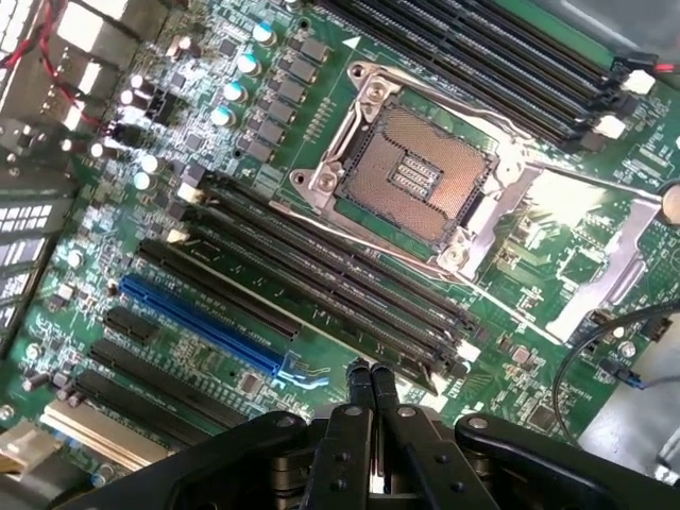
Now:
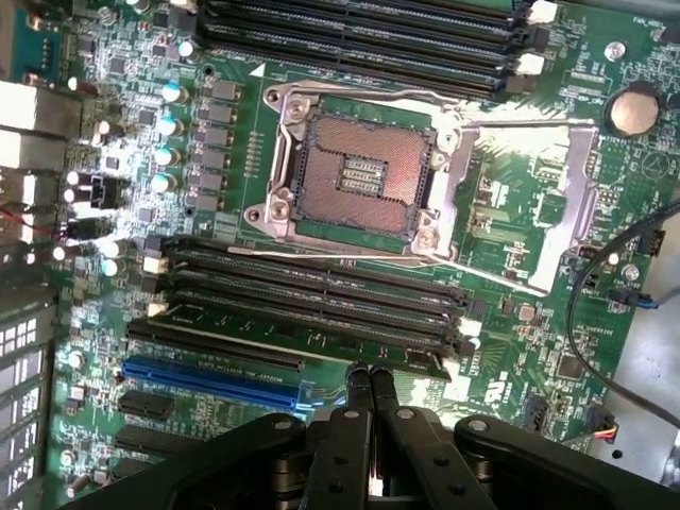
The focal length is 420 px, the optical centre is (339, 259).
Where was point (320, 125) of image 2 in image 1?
[393, 115]
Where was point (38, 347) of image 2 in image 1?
[43, 235]
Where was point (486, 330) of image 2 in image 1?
[479, 359]
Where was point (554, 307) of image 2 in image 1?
[547, 358]
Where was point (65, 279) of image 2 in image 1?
[91, 177]
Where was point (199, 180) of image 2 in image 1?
[258, 126]
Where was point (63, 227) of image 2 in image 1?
[111, 126]
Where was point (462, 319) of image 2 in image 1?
[463, 341]
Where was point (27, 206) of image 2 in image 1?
[79, 93]
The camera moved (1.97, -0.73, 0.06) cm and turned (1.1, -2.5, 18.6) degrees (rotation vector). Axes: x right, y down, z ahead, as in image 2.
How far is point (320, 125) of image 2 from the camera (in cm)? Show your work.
Same point in image 1: (393, 115)
Lens distortion: small
Corrected for the turn = (393, 115) rotated by (-1.1, 2.5, -18.6) degrees = (364, 111)
Parallax in x = 364 - 320 = 44 px
Pixels from centre = 364 - 339 = 25 px
Depth = (focal length * move right - pixels from centre * move ahead) / parallax = (420 * 1.97 - 25 * 0.06) / 44 = (827.4 - 1.5) / 44 = 825.9 / 44 = 18.8 cm
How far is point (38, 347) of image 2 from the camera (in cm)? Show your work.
Same point in image 1: (43, 235)
Lens distortion: small
Corrected for the turn = (43, 235) rotated by (-1.1, 2.5, -18.6) degrees = (78, 334)
Parallax in x = 78 - 38 = 40 px
Pixels from centre = 78 - 339 = -261 px
Depth = (focal length * move right - pixels from centre * move ahead) / parallax = (420 * 1.97 - (-261) * 0.06) / 40 = (827.4 - (-15.66)) / 40 = 843.06 / 40 = 21.1 cm
